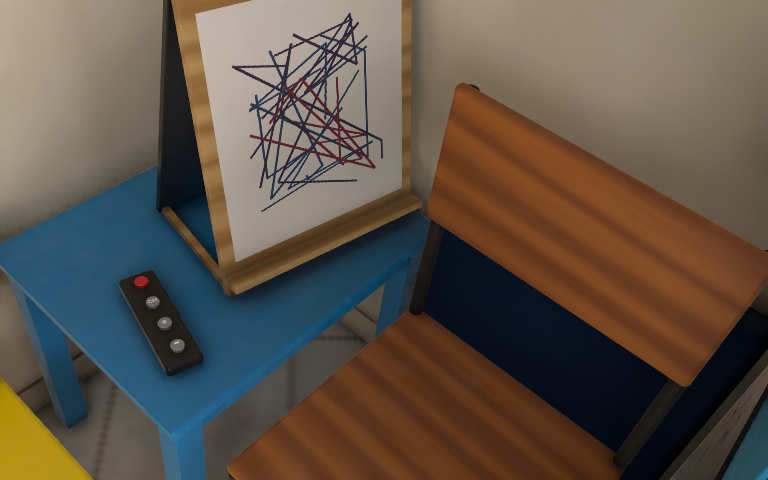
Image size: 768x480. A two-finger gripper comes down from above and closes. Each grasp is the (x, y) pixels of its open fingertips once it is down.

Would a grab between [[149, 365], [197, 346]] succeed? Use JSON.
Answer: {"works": false, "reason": "off_balance"}

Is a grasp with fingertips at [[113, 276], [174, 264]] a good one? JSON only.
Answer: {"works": false, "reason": "misses"}

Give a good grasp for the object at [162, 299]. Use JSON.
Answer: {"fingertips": [[133, 333], [185, 313]]}

